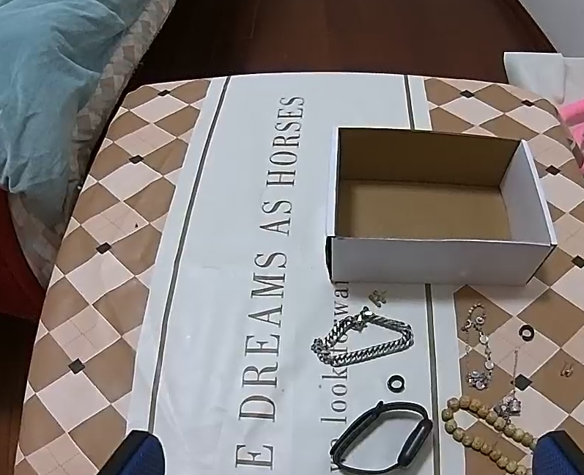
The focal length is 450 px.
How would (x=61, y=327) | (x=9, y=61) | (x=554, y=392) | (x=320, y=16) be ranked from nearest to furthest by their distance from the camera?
(x=554, y=392), (x=61, y=327), (x=9, y=61), (x=320, y=16)

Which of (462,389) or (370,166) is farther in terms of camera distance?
(370,166)

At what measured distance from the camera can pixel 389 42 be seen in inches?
53.57

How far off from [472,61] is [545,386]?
1.261 metres

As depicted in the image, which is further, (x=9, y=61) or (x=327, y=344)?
(x=9, y=61)

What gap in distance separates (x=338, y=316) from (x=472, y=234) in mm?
151

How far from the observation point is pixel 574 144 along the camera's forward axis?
1.838 ft

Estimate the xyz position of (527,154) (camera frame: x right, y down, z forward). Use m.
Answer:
(0.207, -0.081, 0.361)

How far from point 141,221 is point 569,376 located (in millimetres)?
428

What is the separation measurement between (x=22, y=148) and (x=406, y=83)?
18.17 inches

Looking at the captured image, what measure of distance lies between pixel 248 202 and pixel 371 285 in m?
0.147

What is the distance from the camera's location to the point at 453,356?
0.338 meters

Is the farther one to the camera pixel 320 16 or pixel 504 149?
pixel 320 16

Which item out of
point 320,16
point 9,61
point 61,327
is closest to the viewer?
point 61,327

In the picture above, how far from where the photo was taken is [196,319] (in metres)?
0.376

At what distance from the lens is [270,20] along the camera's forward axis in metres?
1.482

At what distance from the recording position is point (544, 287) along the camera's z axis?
364mm

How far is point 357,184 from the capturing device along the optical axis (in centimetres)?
44.1

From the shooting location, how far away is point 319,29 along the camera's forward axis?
1.425 meters

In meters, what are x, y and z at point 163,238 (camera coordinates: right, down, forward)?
(-0.125, -0.001, 0.426)

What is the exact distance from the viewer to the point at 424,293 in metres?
0.371

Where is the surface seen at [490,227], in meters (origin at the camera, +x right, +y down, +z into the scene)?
(0.188, -0.013, 0.401)

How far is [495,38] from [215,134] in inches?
52.62
